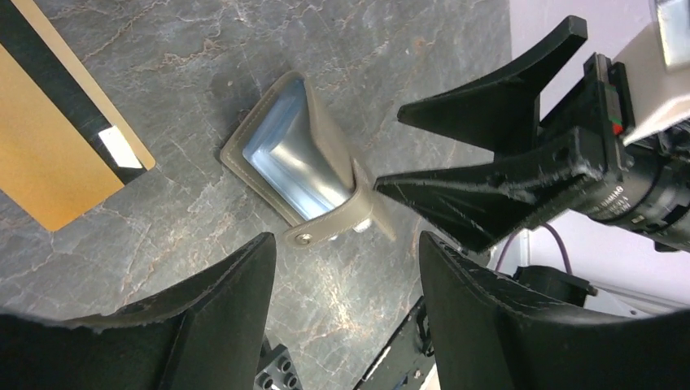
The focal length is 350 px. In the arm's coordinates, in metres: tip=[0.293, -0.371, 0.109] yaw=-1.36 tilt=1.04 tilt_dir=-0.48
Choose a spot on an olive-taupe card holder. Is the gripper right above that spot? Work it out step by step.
Olive-taupe card holder: at (363, 207)
Spot straight below the gripper: (228, 210)
Gap right in the image ≈ 0.064 m
Gap up in the image ≈ -0.001 m
Image right, in the arm's axes = (cos(yaw), sin(yaw)) = (cos(-1.36), sin(-1.36)) = (0.209, -0.978)
Image up, in the arm's axes = (-sin(yaw), cos(yaw)) = (0.978, 0.209)
Move = gap right × image right + gap up × image up = 0.064 × (0.209, -0.978) + (-0.001) × (0.978, 0.209) = (0.012, -0.063) m
Target = tip + move = (0.293, -0.371) + (0.012, -0.063) = (0.305, -0.434) m
Distance to move = √(0.012² + (-0.063)²) = 0.064 m
Lined up (within 0.02 m)? 0.064 ≥ 0.02, so no
